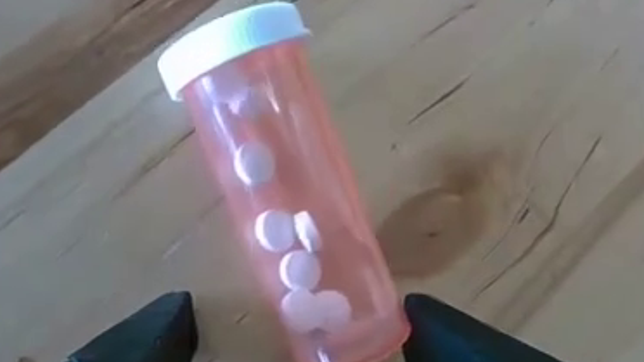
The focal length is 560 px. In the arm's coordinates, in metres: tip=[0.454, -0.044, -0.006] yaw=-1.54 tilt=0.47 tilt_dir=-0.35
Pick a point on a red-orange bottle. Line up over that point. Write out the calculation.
Red-orange bottle: pixel (286, 227)
Where the gripper would land: (306, 320)
Error right in the picture: about -0.007 m
Error up in the picture: about 0.017 m
Picture right, in the arm's axes = (cos(yaw), sin(yaw)) = (cos(-1.54), sin(-1.54)) = (0.031, -1.000)
Picture up, in the arm's axes = (-sin(yaw), cos(yaw)) = (1.000, 0.031)
Move = error right * picture right + error up * picture up = -0.007 * (0.031, -1.000) + 0.017 * (1.000, 0.031) = (0.017, 0.008) m
New position = tip + move = (0.454, -0.044) + (0.017, 0.008) = (0.471, -0.036) m
Distance to move = sqrt(0.017^2 + 0.008^2) = 0.019 m
Already lined up (within 0.02 m)? 0.019 < 0.02, so yes
